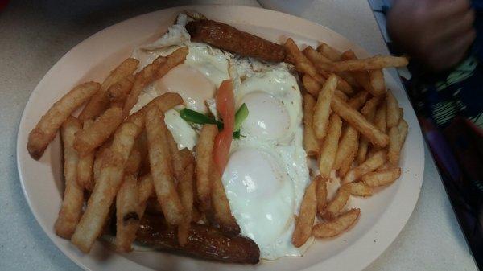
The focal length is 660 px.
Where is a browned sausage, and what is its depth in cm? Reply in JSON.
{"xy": [197, 242], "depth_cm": 46.5}
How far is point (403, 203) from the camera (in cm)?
53.7
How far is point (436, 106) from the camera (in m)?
0.65
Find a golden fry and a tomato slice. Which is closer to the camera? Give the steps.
Golden fry: pixel (106, 187), depth ≈ 43.9 cm
Tomato slice: pixel (227, 124), depth ≈ 54.1 cm
Comparison: 43.9 < 54.1
Answer: golden fry
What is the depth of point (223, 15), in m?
0.61
